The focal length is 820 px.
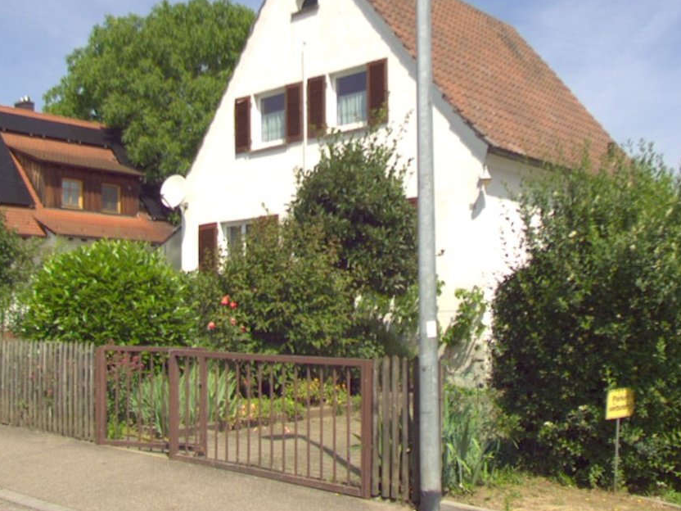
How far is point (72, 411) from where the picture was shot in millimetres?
8447

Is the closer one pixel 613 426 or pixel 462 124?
pixel 613 426

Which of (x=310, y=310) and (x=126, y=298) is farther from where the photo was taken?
(x=310, y=310)

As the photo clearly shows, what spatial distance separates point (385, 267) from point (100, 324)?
14.3ft

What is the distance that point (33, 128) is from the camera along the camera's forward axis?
32.7m

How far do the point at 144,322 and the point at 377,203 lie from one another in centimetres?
407

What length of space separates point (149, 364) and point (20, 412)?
1633mm

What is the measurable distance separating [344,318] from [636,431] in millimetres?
5357

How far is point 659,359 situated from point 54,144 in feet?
102

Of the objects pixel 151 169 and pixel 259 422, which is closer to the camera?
pixel 259 422

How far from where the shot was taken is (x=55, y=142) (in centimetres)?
3319

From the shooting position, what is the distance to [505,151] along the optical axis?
47.7 feet

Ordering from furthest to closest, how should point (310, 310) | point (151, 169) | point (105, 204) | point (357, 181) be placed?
point (151, 169)
point (105, 204)
point (357, 181)
point (310, 310)

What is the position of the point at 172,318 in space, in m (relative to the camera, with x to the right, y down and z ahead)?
(-2.14, 0.77, 10.17)

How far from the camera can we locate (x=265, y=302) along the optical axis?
35.6ft

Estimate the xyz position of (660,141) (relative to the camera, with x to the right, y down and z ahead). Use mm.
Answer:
(2228, -774, 6051)

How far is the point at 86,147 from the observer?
34387 mm

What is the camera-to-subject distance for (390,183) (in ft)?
40.9

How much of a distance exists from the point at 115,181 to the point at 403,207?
72.3 feet

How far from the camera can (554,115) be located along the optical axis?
1985cm

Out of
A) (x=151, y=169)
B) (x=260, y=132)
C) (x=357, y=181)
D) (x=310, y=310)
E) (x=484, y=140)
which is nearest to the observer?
(x=310, y=310)

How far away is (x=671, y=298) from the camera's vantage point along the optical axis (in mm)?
5721

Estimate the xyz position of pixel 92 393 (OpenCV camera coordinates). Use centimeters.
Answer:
(-257, 138, 818)
